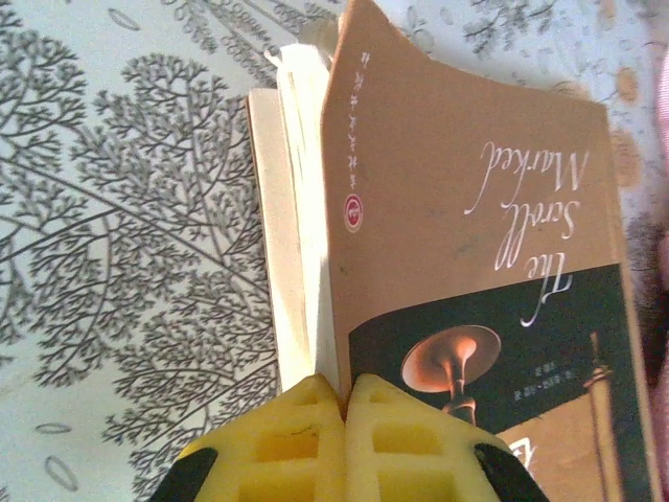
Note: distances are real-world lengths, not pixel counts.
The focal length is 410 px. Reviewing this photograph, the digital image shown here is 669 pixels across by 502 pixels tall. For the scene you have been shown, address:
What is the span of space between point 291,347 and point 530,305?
8.1cm

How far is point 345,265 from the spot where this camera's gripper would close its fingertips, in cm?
3.1

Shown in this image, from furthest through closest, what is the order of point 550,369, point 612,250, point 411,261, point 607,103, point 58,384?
point 607,103 → point 612,250 → point 550,369 → point 411,261 → point 58,384

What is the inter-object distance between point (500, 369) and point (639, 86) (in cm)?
18.0

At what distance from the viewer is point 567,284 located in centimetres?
14.7

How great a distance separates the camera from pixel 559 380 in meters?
0.141

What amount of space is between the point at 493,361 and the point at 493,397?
0.036ft

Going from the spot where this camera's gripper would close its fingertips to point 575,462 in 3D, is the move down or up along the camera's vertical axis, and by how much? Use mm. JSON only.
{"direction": "down", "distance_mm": 41}

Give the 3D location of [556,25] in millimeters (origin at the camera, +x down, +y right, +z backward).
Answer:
(-98, 95, -175)

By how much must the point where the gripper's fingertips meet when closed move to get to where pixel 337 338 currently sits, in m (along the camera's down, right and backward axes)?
(-0.014, -0.002, -0.002)

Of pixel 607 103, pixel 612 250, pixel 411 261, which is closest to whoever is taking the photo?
pixel 411 261

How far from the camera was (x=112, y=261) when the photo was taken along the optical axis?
0.299 ft

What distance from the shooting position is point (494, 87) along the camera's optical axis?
131 mm

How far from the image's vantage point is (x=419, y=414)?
0.238 feet

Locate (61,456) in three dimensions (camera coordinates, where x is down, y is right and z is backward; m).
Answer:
(0.043, -0.059, -0.085)

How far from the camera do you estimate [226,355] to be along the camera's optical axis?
102mm

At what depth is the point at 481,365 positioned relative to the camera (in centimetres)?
12.1

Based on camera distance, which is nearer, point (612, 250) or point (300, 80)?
point (300, 80)

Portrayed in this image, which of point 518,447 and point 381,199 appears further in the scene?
point 518,447

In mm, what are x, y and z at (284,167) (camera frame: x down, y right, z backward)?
(-23, -14, -110)

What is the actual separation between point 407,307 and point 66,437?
8.3cm

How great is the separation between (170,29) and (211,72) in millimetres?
13

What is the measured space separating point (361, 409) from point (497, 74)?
0.452 ft

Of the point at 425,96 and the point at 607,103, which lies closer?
the point at 425,96

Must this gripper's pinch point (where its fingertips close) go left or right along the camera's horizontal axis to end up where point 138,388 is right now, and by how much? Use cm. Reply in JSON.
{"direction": "left", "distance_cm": 4.8}

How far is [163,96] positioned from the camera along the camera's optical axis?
0.098 metres

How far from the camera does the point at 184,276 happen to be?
0.098m
